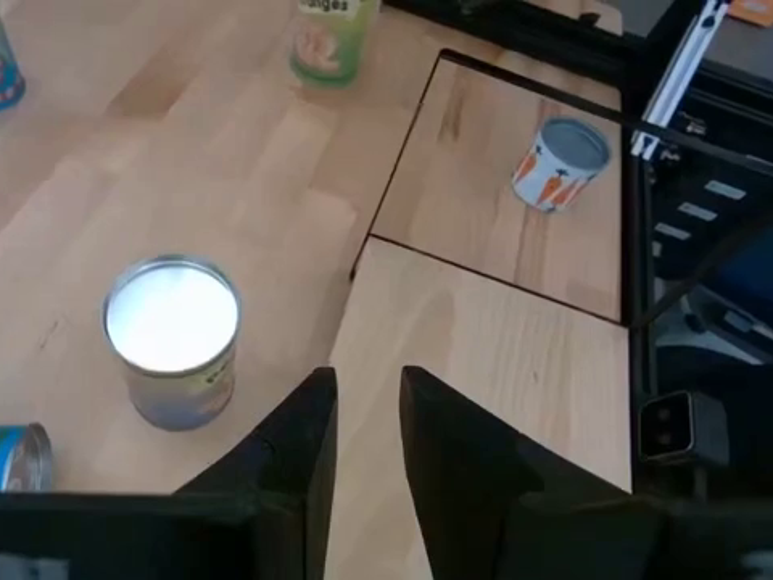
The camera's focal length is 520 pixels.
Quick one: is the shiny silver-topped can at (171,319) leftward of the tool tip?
yep
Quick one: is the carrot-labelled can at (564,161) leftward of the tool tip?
nope
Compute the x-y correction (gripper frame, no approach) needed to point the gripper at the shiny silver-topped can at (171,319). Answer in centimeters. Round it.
8 centimeters to the left / 4 centimeters down
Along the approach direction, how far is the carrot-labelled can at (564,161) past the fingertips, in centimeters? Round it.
35 centimeters
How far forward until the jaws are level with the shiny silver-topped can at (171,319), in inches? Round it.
6 inches
